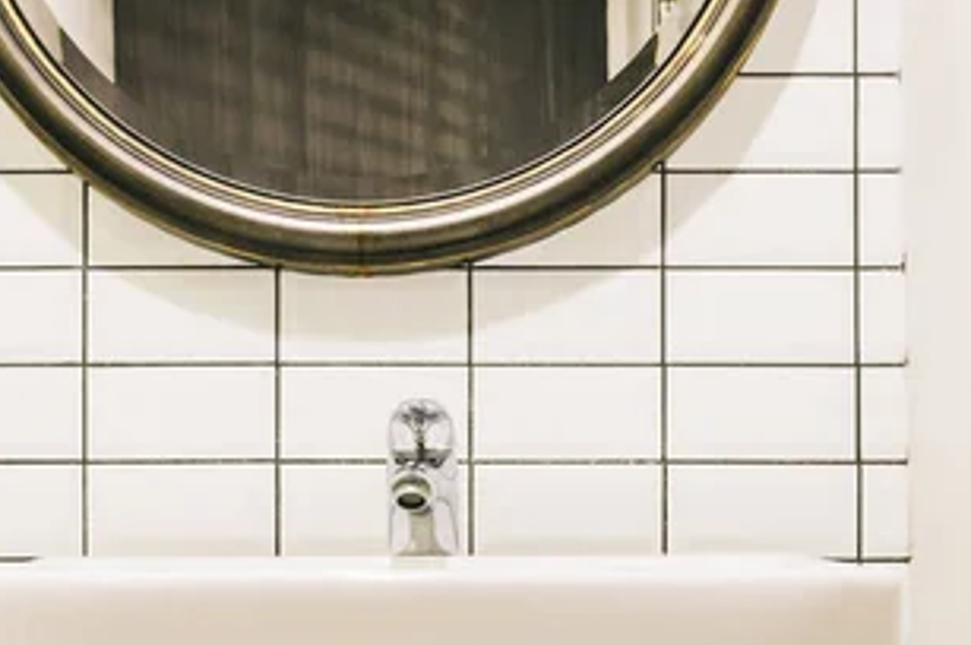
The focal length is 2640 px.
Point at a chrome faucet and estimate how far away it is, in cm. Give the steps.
Pixel: (422, 482)
Edges: (419, 399), (425, 554)
Size in the image = sqrt((425 - 419)**2 + (554 - 399)**2) = 155 px
Actual size ~ 9.9 cm
Distance = focal length * actual size / size in the image = 2640 * 9.9 / 155 = 168.6 cm
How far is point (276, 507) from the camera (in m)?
1.891
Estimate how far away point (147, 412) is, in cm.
189.2
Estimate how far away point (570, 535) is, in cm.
188.7
